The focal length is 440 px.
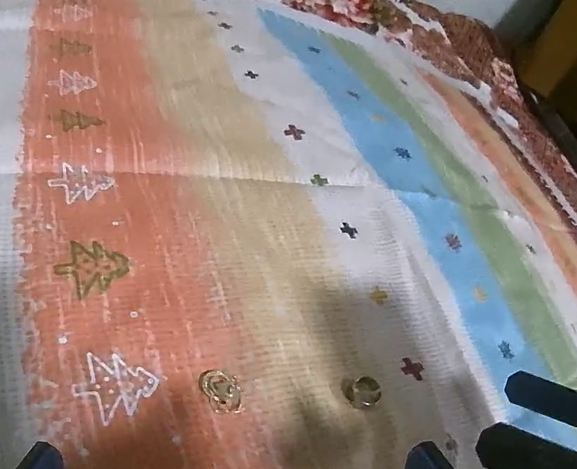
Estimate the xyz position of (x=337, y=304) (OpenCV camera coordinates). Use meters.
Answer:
(0.032, 0.045, 0.281)

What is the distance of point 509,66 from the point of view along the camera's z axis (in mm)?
1071

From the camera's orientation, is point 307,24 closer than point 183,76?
No

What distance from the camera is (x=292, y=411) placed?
21.2cm

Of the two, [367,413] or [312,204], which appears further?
[312,204]

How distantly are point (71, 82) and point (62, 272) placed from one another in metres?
0.20

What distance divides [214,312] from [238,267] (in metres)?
0.04

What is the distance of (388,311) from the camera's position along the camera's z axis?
0.984 feet

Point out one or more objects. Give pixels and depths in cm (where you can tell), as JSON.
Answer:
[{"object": "striped cloth", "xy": [156, 181], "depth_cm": 28.0}, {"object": "gold earring", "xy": [221, 391], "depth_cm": 20.3}, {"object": "small gold ring", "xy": [361, 391]}]

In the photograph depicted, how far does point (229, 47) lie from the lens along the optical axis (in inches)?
18.86

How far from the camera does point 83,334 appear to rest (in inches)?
7.42

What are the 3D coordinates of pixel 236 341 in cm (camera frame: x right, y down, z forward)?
(-2.8, 5.7, 22.6)

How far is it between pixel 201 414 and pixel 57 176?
17.2cm

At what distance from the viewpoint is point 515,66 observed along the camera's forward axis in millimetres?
1086

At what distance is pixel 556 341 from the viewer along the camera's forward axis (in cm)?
40.8

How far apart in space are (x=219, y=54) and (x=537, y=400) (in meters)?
0.43

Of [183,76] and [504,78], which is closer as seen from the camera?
[183,76]

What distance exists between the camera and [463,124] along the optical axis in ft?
2.35
